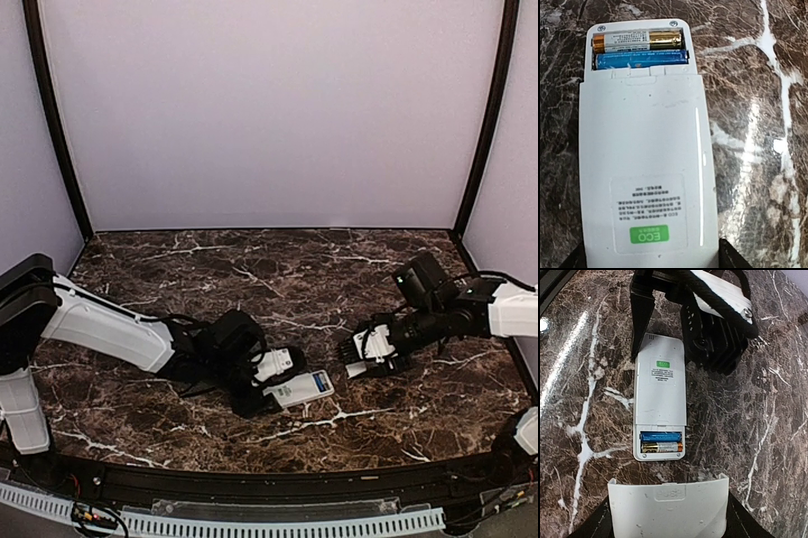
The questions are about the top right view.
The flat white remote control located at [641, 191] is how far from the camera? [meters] 0.084
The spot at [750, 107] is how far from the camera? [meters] 0.114
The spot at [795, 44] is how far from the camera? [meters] 0.127
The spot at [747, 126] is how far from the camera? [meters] 0.112
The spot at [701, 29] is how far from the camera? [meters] 0.122
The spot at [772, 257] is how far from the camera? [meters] 0.100
